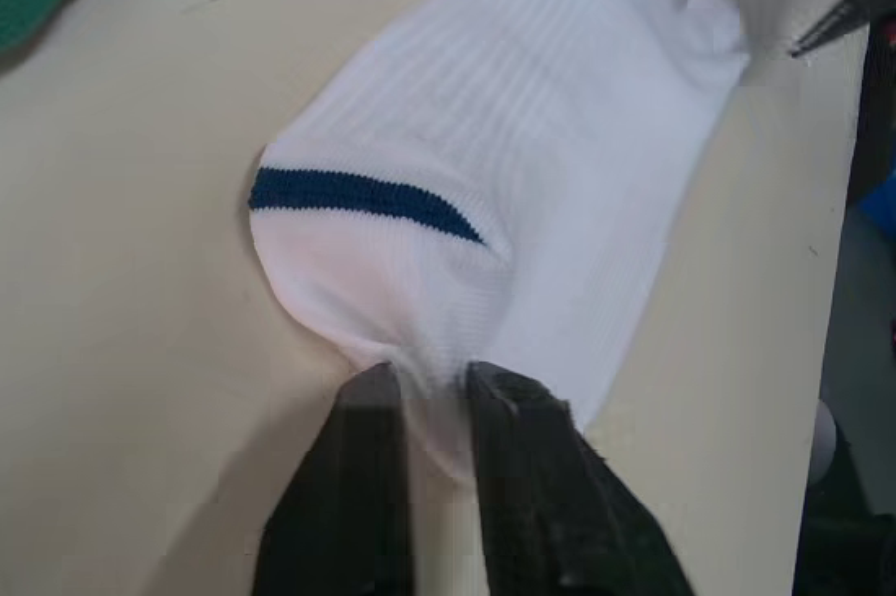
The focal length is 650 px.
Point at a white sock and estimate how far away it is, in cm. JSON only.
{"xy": [469, 199], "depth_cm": 11.7}
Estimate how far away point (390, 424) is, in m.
0.08
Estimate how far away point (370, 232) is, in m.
0.10
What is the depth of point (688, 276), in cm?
15.6
